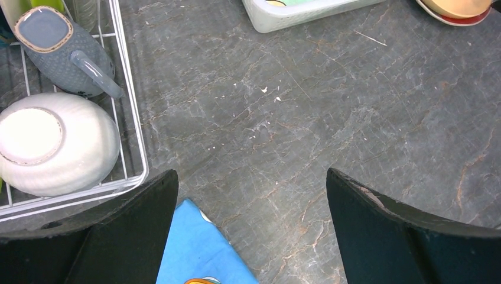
> How far forward along the gripper's axis does the dish rack at (32, 205) sit relative to the gripper's fingertips?
4.7 cm more.
> Left or right of the gripper: the white bowl at (59, 137)?
From what I can see, left.
> Camera distance of the grey mug at (65, 52)?
23.7 cm or so.
> How far do I shift left or right to line up with the grey mug at (65, 52)?
Around 17.4 cm to the left.
> Work out how far left or right the blue cloth at (201, 257) is from the claw.
I'd say 6.5 cm to the left.
